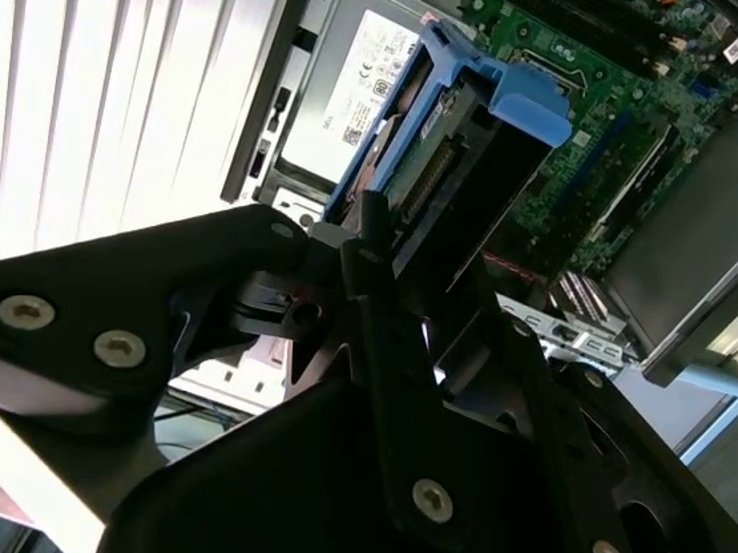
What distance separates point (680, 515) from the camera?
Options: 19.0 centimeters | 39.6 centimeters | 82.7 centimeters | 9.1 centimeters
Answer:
9.1 centimeters
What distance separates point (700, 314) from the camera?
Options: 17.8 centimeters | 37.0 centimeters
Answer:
37.0 centimeters
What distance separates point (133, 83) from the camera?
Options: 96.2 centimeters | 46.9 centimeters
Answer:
46.9 centimeters
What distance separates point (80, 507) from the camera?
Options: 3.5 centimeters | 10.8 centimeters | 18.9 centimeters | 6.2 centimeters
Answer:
6.2 centimeters
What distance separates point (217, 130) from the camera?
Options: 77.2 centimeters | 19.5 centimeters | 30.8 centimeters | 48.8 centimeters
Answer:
48.8 centimeters
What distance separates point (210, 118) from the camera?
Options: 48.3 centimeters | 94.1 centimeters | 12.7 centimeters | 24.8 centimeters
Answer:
48.3 centimeters
